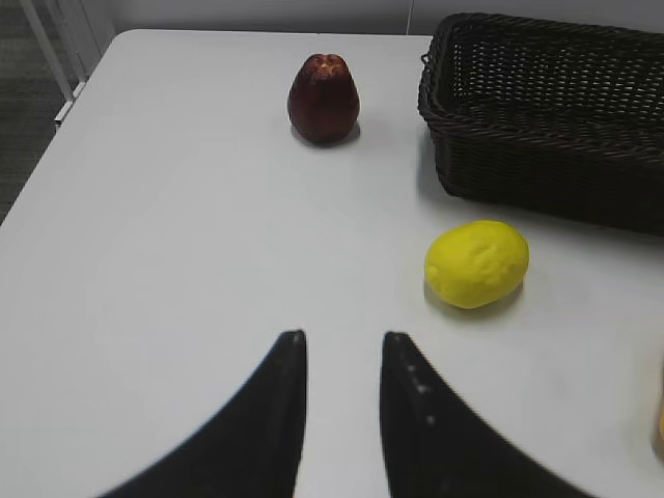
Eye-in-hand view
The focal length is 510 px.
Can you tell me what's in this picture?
A white tabletop holds a dark woven basket, a yellow lemon-like object and a dark red fruit-like object, with two dark gripper fingers reaching in from the bottom edge.
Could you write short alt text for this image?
Gripper fingers over a white table with a dark basket and two fruit-like objects.
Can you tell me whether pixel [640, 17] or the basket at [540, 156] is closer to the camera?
The basket at [540, 156].
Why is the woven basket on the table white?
The basket isn't white; it's a very dark brown or black.
